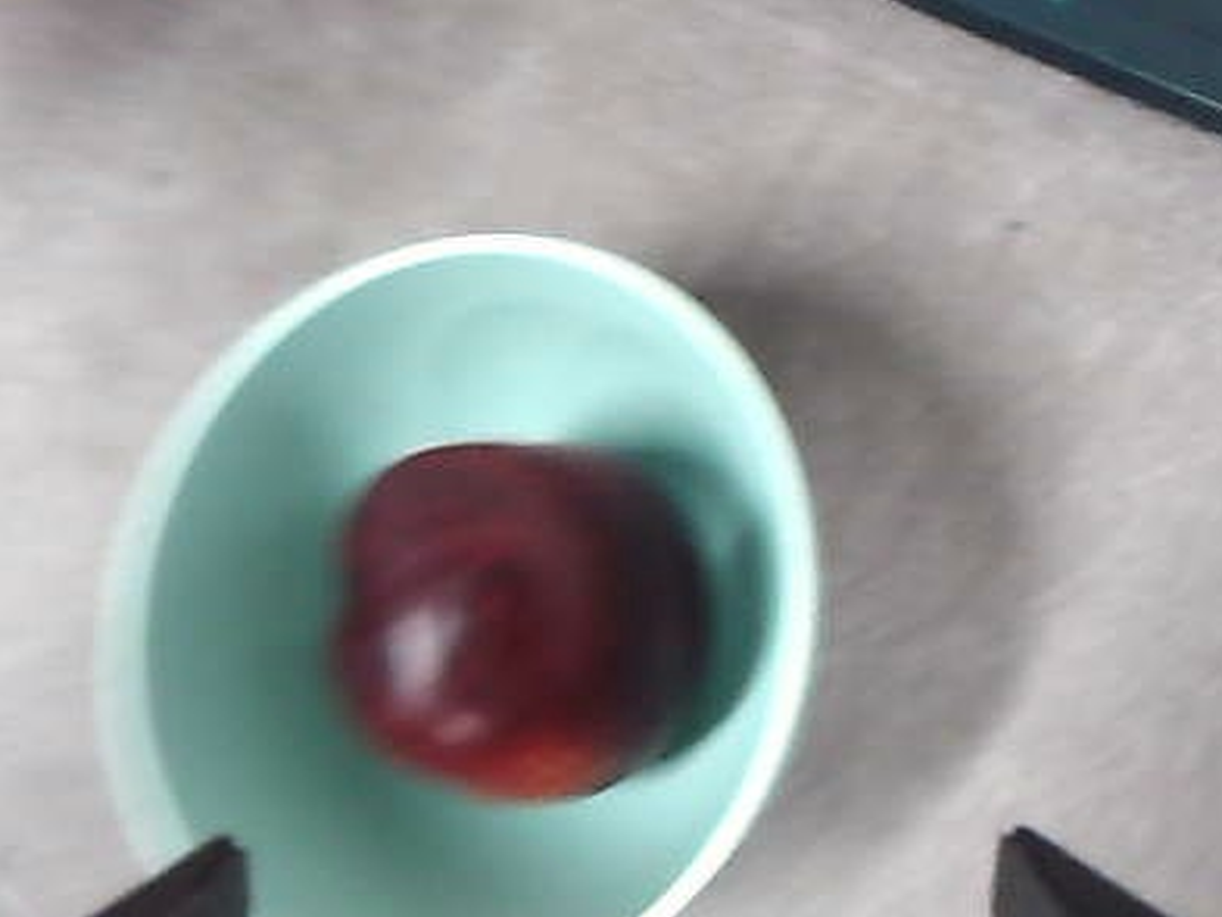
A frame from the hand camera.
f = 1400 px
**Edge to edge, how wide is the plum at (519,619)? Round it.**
6 cm

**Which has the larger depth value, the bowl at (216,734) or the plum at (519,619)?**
The bowl

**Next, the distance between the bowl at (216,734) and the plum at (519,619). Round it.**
8 cm

